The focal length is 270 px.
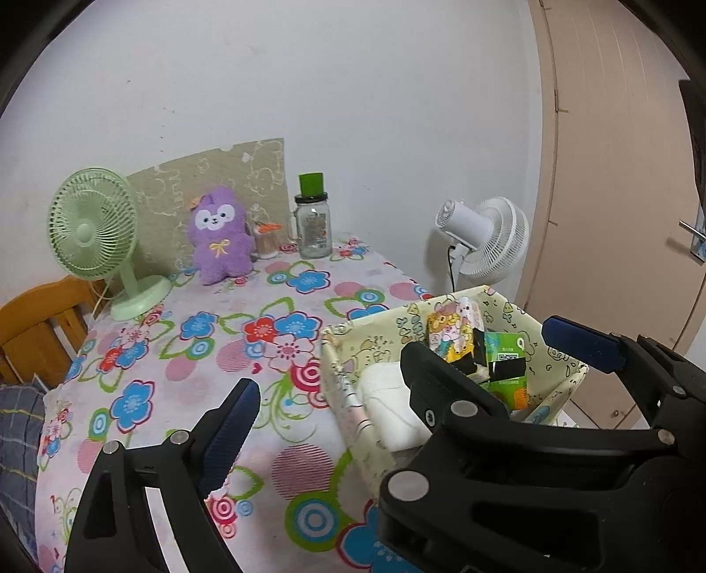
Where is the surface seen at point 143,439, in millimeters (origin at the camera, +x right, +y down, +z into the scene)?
(-249, 154, 217)

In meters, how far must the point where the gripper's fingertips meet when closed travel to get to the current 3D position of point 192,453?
0.084

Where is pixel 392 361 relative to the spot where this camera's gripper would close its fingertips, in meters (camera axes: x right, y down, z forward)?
(0.037, 0.018, 0.136)

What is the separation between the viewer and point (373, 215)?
0.756m

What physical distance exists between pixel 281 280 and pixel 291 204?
0.250 metres

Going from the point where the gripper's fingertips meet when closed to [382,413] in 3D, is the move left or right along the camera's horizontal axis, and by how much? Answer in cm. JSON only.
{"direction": "right", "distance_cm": 2.1}

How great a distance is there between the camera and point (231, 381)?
0.995 ft

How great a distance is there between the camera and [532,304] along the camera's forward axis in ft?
3.704

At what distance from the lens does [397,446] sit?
18.7 centimetres

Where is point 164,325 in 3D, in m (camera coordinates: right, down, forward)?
(-0.347, 0.032, 0.403)

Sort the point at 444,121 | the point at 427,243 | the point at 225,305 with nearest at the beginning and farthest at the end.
the point at 225,305, the point at 444,121, the point at 427,243

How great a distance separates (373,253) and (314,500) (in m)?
0.515

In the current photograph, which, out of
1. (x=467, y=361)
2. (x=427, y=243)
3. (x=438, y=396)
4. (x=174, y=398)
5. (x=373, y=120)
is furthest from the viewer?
(x=427, y=243)

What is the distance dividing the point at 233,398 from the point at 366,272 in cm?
45.9

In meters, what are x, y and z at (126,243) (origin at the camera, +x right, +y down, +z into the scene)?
(-0.421, -0.118, 0.355)

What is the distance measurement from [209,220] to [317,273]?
267 millimetres

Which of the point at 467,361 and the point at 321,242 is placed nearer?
the point at 467,361

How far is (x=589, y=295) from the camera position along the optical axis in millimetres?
792

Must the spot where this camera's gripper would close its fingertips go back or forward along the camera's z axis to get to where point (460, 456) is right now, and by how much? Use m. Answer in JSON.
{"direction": "back", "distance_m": 0.078}

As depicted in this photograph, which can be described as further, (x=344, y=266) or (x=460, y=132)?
(x=460, y=132)

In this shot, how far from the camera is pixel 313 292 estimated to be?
473mm

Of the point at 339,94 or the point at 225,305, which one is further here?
the point at 339,94

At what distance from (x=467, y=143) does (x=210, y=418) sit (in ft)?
3.228

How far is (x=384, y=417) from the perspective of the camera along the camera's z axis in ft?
0.662

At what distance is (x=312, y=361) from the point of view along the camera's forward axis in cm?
33.4

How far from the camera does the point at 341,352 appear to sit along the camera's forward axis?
24.0cm

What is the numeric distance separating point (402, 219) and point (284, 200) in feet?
1.194
